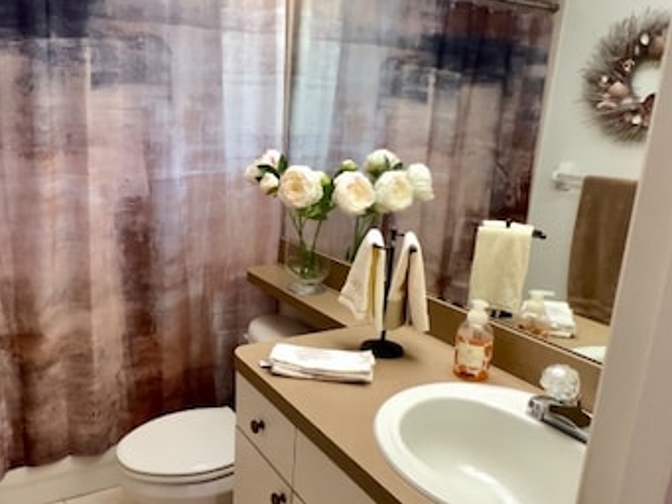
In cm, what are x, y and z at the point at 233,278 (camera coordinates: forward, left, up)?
(210, 42, -11)

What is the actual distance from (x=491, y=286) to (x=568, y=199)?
0.26 meters

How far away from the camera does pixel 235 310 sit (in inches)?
84.6

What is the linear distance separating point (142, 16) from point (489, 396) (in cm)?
152

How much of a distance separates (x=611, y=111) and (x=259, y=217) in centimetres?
122

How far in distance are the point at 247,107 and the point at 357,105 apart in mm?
398

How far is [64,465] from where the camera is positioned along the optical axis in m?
1.94

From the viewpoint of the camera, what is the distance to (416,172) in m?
1.53

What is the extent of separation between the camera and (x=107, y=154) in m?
1.72

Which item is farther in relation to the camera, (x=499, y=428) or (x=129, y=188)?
(x=129, y=188)

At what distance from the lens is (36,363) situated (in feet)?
5.72

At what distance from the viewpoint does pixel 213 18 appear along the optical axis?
183 centimetres

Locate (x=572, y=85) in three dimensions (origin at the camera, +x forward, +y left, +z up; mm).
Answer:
(1336, -510, 374)

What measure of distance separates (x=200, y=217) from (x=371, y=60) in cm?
82

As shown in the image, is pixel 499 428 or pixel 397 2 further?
pixel 397 2

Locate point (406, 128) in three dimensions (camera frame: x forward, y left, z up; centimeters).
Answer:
(184, -21, 40)

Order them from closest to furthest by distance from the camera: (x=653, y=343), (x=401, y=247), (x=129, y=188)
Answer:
(x=653, y=343)
(x=401, y=247)
(x=129, y=188)

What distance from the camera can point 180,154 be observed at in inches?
73.5

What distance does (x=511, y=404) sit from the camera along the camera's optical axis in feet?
3.90

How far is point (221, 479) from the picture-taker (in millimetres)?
1634

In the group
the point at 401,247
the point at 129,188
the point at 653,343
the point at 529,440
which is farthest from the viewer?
the point at 129,188

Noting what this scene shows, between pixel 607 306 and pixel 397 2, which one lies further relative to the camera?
pixel 397 2

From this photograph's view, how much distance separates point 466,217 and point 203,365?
1.18 meters
